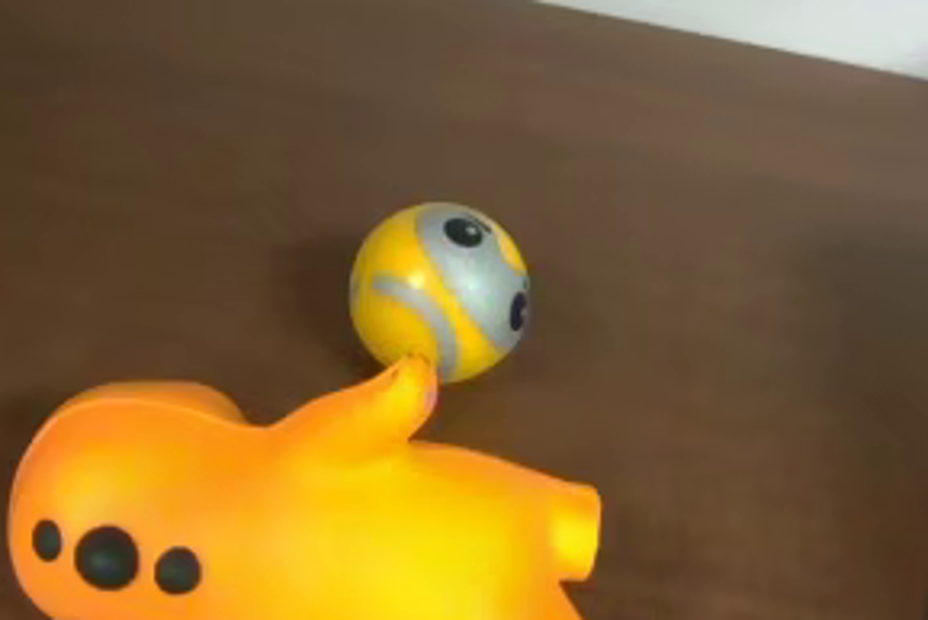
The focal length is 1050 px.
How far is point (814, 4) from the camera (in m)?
0.585
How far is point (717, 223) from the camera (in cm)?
44.3
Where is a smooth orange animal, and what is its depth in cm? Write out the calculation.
Location: (332, 554)
Opposite edges: (31, 597), (594, 547)
Apparent span = √((594 − 31)² + (597 − 547)²) = 565 px
Actual span ≈ 12.3 cm
Depth = focal length × actual span ÷ apparent span = 1050 × 12.3 ÷ 565 = 22.9 cm
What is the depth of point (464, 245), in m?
0.313
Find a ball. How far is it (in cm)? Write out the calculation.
Location: (438, 277)
Opposite edges: (351, 292), (528, 292)
Apparent span = 528 − 351 = 177 px
Actual span ≈ 5.4 cm
Depth = focal length × actual span ÷ apparent span = 1050 × 5.4 ÷ 177 = 32.0 cm
